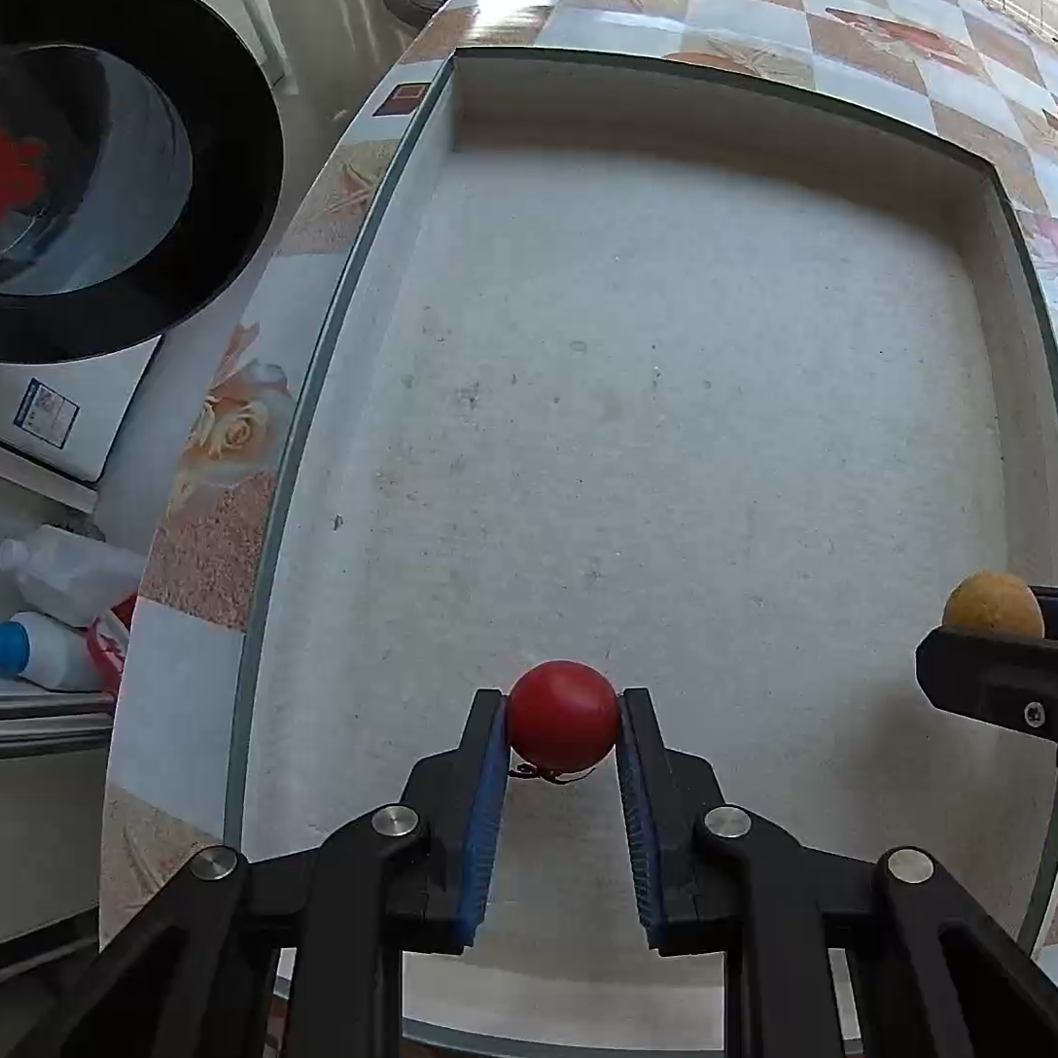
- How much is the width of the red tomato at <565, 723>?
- It measures about 0.021 m.
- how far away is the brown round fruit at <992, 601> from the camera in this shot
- I'd say 0.108 m.
